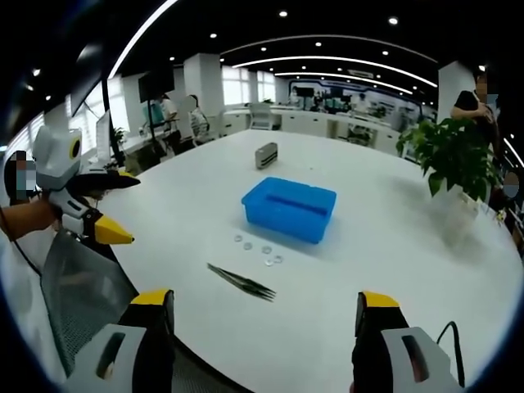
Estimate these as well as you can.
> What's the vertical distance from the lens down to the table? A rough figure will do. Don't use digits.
Twenty-three centimetres.
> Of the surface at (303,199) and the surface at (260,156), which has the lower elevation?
The surface at (303,199).
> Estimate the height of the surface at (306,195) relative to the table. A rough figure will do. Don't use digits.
Three centimetres.
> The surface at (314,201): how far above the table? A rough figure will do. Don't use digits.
Two centimetres.
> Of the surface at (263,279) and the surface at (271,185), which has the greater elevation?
The surface at (271,185).
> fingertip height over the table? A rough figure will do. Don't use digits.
Eleven centimetres.
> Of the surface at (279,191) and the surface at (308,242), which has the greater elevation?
The surface at (279,191).
